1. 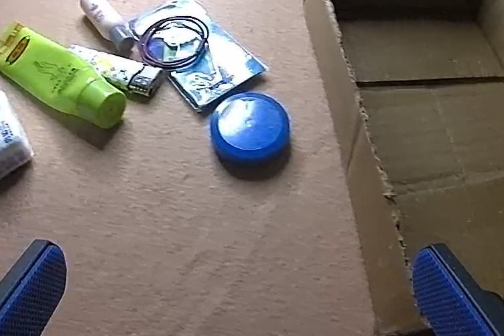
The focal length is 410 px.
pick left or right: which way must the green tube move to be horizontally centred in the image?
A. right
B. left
A
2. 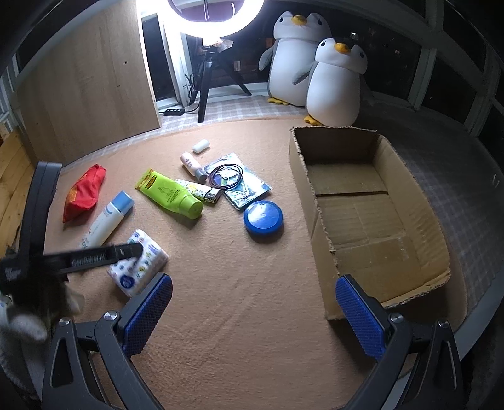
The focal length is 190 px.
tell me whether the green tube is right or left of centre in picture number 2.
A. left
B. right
A
